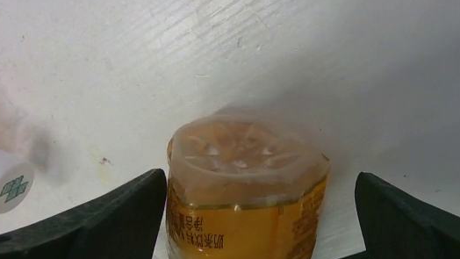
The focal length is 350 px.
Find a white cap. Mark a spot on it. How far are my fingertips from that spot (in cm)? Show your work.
Where the fingertips would meet: at (260, 178), depth ~ 14.9 cm
White cap: at (10, 175), depth ~ 17.1 cm
Ahead = object depth - fingertip depth = 17.1 - 14.9 = 2.2 cm
Right of the fingertips ~ -12.6 cm
Down from the fingertips ~ 0.1 cm
Distance = sqrt(ahead**2 + right**2 + down**2) = sqrt(2.2**2 + (-12.6)**2 + 0.1**2) = 12.8 cm
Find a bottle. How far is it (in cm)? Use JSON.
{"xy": [247, 180], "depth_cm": 12.2}
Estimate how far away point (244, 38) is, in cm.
14.8
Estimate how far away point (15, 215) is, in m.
0.219
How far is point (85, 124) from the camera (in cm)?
18.2
